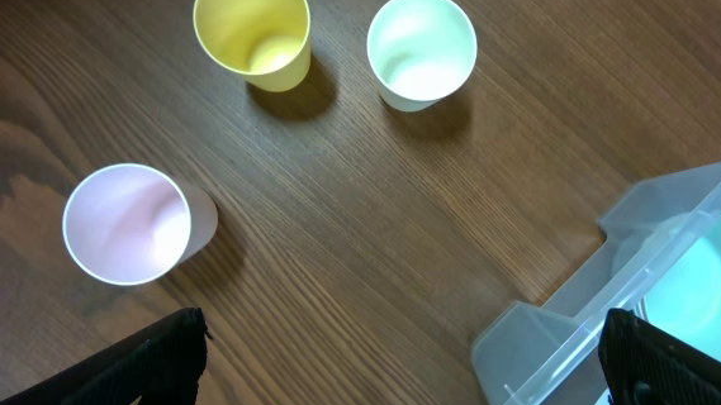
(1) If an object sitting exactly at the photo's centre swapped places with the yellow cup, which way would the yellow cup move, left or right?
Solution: right
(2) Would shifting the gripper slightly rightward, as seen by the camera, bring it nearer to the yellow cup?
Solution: no
